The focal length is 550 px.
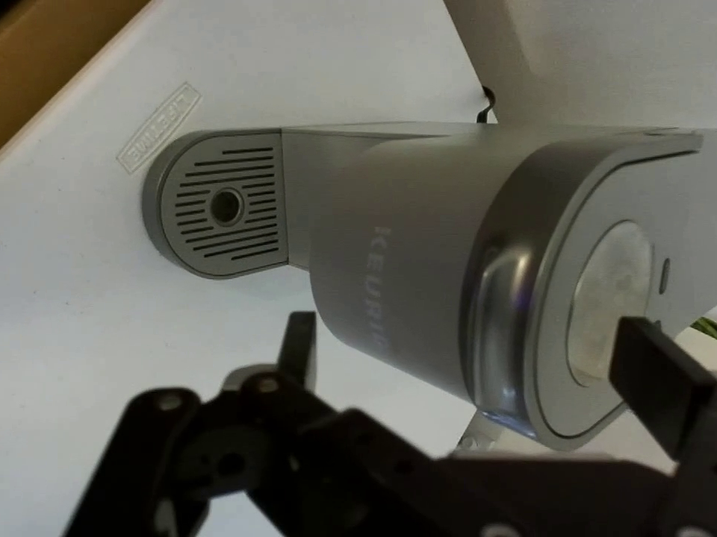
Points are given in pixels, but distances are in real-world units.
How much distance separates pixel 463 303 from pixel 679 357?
0.068m

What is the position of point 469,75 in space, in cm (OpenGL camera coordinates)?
(12.0, 20.9, -59.1)

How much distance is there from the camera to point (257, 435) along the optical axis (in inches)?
4.35

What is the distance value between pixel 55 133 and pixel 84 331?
0.136m

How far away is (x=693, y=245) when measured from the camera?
250mm

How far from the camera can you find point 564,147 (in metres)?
0.194

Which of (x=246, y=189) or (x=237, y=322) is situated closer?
(x=246, y=189)

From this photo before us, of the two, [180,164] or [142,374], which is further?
[142,374]

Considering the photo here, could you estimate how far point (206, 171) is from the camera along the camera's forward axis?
1.315 feet

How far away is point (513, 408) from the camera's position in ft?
0.598

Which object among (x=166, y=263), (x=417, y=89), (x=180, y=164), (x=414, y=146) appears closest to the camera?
(x=414, y=146)

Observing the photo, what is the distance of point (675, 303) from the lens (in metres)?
0.249

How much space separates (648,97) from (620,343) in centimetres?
72.9

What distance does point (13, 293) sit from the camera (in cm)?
35.6

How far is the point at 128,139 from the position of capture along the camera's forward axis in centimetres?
38.6

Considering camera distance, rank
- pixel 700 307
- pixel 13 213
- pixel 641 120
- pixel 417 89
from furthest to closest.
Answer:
pixel 641 120
pixel 417 89
pixel 13 213
pixel 700 307

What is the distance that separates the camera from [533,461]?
0.095m

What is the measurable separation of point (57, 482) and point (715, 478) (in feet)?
1.432

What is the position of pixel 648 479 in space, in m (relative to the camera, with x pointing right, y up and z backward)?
(0.048, -0.035, -0.090)

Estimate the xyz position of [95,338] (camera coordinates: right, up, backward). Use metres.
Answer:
(-0.188, -0.051, -0.396)

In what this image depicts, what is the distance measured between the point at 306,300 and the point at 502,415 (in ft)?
1.135

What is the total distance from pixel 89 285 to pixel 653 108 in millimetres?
748

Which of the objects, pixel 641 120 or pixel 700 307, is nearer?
pixel 700 307
